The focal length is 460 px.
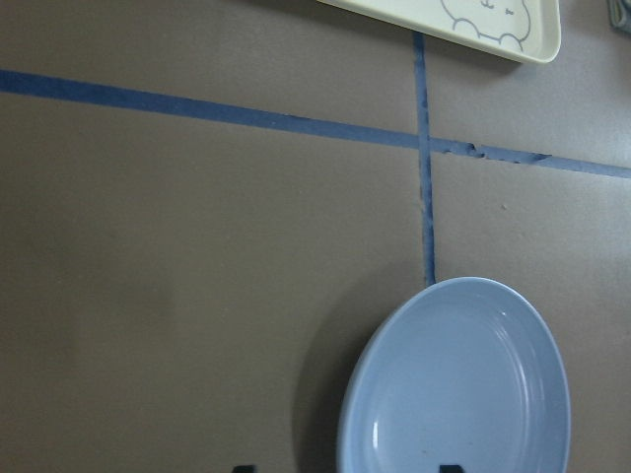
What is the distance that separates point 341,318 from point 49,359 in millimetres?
154

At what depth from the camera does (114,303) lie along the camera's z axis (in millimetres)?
218

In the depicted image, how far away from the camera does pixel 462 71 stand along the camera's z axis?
1.111 ft

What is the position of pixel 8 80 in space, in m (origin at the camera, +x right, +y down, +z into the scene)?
(-0.136, -0.070, 0.201)

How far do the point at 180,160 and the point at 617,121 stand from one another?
0.418 metres

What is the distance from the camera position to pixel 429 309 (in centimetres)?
29.6

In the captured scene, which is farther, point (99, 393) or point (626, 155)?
point (626, 155)

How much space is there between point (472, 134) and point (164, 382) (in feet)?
0.881

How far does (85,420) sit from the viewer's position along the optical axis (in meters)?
0.209

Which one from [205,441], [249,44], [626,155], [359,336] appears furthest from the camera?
[626,155]

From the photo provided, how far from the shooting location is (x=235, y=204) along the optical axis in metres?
0.249

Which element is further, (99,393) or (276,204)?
(276,204)

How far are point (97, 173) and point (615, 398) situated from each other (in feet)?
1.507

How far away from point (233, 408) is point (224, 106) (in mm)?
162

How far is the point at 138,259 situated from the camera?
0.735 feet

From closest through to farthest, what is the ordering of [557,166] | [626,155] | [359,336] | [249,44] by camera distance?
[249,44] < [359,336] < [557,166] < [626,155]

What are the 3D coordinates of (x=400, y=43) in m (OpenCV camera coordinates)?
(0.058, -0.132, 0.311)

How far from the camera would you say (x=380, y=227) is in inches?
11.63

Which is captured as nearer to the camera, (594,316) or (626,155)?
(594,316)

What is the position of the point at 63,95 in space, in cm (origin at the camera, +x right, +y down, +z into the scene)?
(-11.7, -6.7, 21.2)

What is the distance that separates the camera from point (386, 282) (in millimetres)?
296

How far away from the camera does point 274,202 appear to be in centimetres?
26.0

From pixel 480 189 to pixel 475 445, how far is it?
0.598 feet
